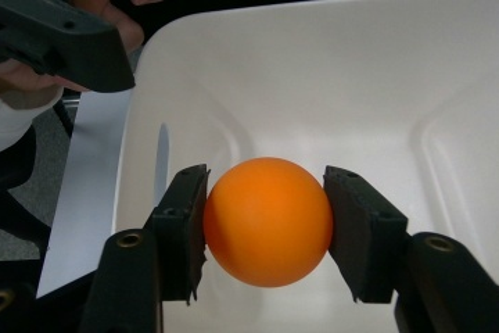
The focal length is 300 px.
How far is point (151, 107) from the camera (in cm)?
17.9
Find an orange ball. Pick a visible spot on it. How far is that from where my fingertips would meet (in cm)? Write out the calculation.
Where the fingertips would meet: pixel (258, 183), depth ≈ 11.2 cm
Orange ball: pixel (266, 215), depth ≈ 7.5 cm
Forward = object depth - fingertip depth = 7.5 - 11.2 = -3.7 cm
Right of the fingertips ≈ -0.1 cm
Down from the fingertips ≈ 0.6 cm
Total distance = √(forward² + right² + down²) = √((-3.7)² + (-0.1)² + 0.6²) = 3.7 cm
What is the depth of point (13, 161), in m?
0.284
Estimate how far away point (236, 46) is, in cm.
20.7
